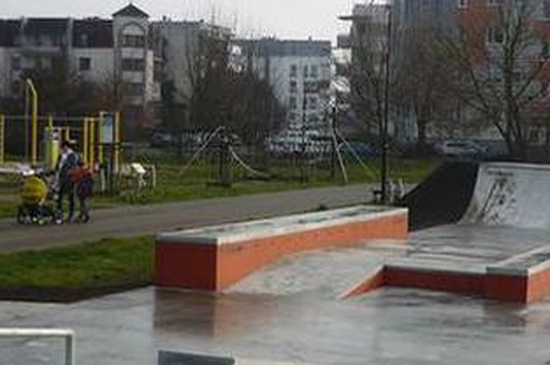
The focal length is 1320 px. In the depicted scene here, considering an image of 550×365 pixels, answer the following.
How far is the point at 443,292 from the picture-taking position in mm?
19809

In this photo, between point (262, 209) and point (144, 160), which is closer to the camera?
point (262, 209)

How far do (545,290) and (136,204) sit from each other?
21008 mm

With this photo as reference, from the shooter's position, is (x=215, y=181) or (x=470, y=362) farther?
(x=215, y=181)

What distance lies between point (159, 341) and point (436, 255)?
1053 centimetres

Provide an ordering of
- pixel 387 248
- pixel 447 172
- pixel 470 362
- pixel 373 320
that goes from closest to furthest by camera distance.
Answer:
pixel 470 362
pixel 373 320
pixel 387 248
pixel 447 172

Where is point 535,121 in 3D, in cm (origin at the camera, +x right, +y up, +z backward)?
(1488, 346, -7601)

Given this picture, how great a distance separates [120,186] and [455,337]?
30.2 meters

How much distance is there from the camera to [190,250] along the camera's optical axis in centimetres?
1899

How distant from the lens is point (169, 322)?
15925mm

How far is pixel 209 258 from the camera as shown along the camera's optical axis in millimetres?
18819

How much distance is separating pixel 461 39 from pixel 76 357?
60.6 meters

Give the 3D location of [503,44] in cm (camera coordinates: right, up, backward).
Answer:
(1181, 712, -6872)

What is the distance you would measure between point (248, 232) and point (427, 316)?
13.2 ft

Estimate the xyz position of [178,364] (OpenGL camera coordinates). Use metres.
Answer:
(-0.55, -1.03, -7.46)

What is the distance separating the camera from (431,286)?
20.0m

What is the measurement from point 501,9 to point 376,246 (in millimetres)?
48455

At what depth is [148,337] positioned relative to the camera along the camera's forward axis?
1463cm

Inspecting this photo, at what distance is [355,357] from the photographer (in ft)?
46.4

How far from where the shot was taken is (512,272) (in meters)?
19.0

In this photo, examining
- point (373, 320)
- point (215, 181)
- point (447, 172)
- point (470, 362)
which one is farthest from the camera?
point (215, 181)

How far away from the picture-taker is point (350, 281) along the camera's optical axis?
64.1 feet

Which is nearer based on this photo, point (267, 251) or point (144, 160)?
point (267, 251)
